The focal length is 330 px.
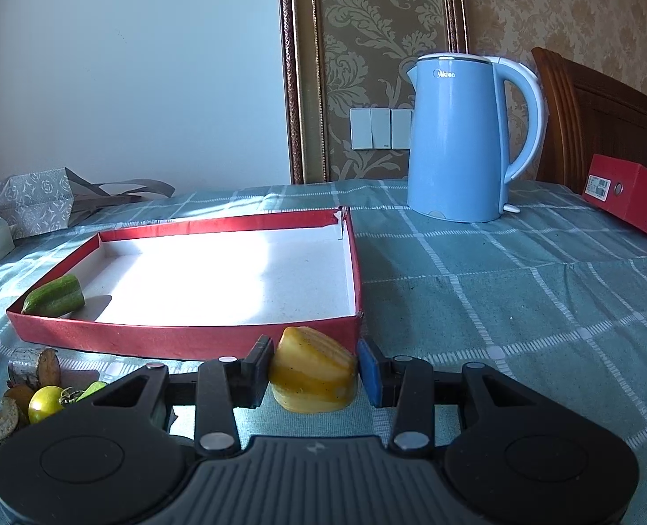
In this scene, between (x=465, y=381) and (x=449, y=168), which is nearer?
(x=465, y=381)

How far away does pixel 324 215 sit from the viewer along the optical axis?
0.356 m

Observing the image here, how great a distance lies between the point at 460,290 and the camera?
10.62 inches

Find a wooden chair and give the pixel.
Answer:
[597, 116]

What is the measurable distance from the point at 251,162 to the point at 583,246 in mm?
662

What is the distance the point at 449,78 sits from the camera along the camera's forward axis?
361 millimetres

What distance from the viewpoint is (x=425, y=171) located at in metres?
0.432

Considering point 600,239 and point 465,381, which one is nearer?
point 465,381

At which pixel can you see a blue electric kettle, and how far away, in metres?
[460,138], 0.389 metres

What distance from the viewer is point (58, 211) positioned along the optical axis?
1.548 ft

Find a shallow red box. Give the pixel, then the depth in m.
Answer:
[185, 344], 0.194 m

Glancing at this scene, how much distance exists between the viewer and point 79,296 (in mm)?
247

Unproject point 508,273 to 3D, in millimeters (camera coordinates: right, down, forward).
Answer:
(178, 10, 284)

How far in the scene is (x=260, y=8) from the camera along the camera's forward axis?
1.851 ft

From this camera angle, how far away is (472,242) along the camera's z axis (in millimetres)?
360

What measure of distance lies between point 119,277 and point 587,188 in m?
0.768

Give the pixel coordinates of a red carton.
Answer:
(629, 198)

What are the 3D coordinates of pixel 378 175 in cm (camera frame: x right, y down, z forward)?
(12.3, -19.2, 70.9)

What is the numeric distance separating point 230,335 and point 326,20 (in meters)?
0.664

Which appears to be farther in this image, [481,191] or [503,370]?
[481,191]

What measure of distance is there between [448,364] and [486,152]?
0.318 metres
